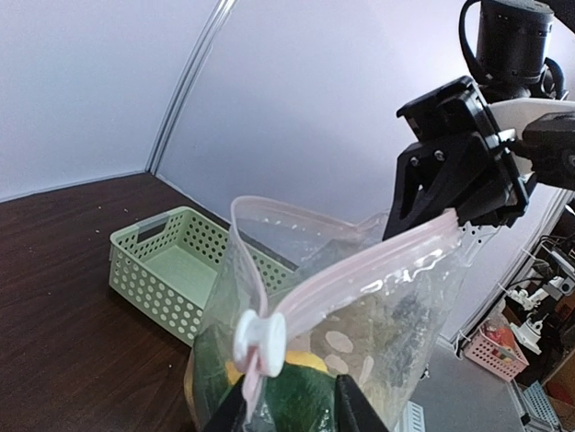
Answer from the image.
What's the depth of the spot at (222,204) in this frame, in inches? It's roughly 32.9 inches from the lens.
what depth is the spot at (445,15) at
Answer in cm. Roughly 58.6 centimeters from the viewpoint.
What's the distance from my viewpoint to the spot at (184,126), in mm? Around 828 millimeters.
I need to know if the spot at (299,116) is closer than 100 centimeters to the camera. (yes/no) Yes
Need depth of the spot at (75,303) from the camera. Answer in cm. 33.5 centimeters or so.
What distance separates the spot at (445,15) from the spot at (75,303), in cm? Roughly 94.0 centimeters.
